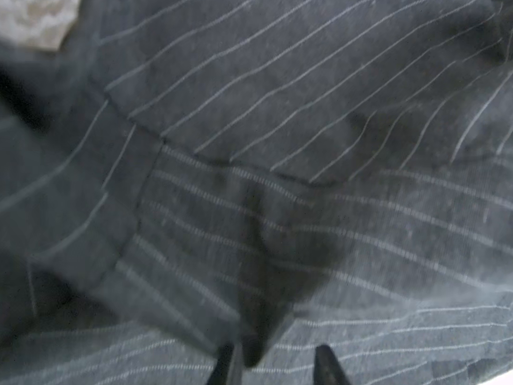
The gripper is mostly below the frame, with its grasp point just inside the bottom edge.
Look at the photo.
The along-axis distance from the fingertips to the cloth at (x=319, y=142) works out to 68mm.
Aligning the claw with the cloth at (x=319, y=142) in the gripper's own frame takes 19mm to the right and 41mm up.
